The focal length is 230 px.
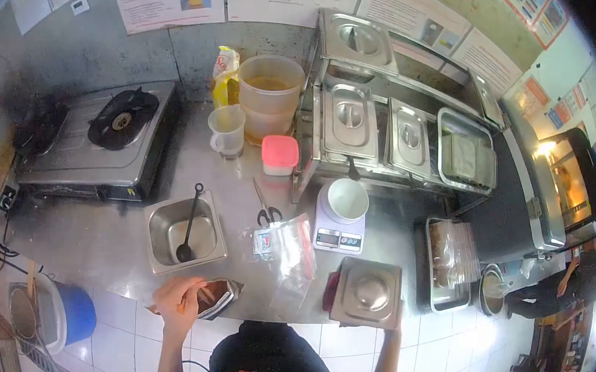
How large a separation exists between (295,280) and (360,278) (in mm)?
163

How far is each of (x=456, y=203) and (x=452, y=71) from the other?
0.42m

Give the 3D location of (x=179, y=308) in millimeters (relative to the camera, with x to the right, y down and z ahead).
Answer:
(-164, 167, 254)

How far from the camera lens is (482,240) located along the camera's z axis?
577mm

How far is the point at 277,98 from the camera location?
23.79 inches

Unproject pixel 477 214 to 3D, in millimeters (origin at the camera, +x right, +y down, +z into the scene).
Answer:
(615, 74, 600)

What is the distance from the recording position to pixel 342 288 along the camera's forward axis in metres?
0.50

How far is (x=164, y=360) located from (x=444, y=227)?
0.79 meters

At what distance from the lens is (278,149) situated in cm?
60.0

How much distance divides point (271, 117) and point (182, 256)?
43.2cm

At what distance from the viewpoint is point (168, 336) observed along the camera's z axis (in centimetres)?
25.7

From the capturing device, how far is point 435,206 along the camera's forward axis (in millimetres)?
648

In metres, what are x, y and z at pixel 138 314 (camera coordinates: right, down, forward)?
(-0.929, 0.729, 0.943)

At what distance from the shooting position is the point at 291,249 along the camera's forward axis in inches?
21.83

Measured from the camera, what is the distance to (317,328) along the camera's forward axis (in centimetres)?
117.1

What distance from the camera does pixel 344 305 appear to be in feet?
1.55
